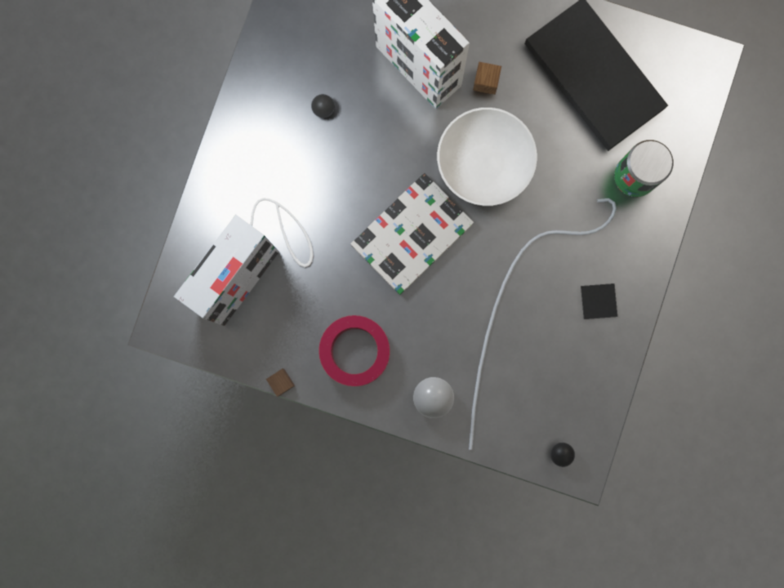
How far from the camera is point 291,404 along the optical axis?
2.550 m

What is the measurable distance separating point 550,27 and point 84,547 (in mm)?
1672

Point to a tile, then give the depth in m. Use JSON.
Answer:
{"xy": [599, 301], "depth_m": 1.723}

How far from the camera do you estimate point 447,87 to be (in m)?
1.686

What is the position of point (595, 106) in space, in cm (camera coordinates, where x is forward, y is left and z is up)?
(173.1, -34.2, 31.5)

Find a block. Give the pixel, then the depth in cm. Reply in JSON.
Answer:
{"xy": [280, 382], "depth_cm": 169.4}

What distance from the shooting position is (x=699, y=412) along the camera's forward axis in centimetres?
253.7

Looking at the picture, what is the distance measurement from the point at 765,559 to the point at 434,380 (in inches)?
50.59

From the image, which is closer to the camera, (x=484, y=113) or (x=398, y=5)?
(x=398, y=5)

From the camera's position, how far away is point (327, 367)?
1674 millimetres

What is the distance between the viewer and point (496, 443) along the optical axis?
1.707m

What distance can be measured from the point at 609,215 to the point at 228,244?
0.644m

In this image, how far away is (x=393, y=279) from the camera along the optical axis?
5.617 feet

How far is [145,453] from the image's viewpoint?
8.345 ft

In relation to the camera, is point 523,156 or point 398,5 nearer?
point 398,5

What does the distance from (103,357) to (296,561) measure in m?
0.696

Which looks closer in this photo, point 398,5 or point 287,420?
point 398,5

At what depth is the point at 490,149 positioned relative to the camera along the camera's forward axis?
1.749m

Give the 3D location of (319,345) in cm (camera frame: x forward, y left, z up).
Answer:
(167.8, 11.8, -8.3)
